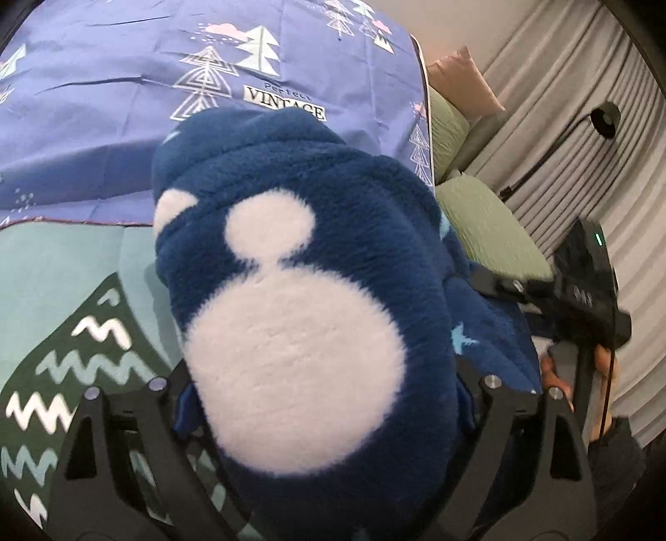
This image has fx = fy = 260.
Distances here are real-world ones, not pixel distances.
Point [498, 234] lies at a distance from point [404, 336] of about 89.9 cm.
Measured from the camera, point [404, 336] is 6.7 cm away.
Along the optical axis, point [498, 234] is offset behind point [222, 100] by 41.0 cm.
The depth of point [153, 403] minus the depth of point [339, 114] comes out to -43.2 cm.
